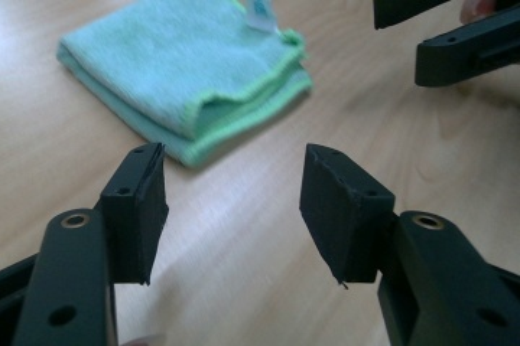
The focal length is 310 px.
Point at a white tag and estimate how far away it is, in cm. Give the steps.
Position in the image: (262, 19)
Edges: (247, 15), (273, 15)
Span in the image = 273 - 247 = 26 px
Actual span ≈ 1.8 cm
Distance from the camera = focal length · actual span / span in the image = 310 · 1.8 / 26 = 21.5 cm
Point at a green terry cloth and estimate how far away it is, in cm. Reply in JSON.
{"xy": [194, 75], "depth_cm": 18.4}
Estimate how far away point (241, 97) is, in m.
0.179
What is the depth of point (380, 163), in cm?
18.2
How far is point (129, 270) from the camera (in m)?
0.081
